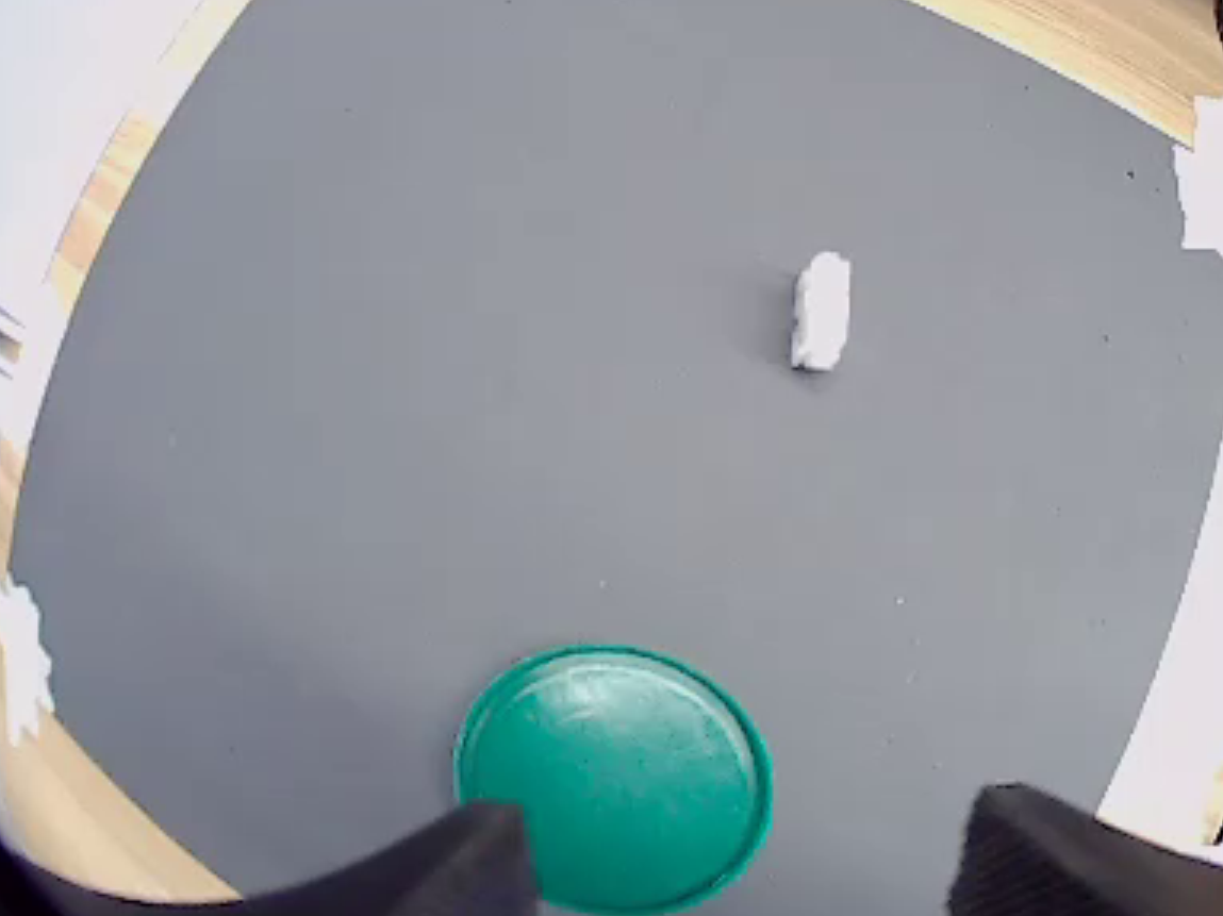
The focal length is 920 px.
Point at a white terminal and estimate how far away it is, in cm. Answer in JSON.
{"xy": [822, 314], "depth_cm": 24.1}
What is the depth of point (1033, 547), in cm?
24.4
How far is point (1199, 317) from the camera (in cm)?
27.3
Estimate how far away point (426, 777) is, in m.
0.207
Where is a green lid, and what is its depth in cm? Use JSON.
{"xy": [614, 773], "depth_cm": 21.1}
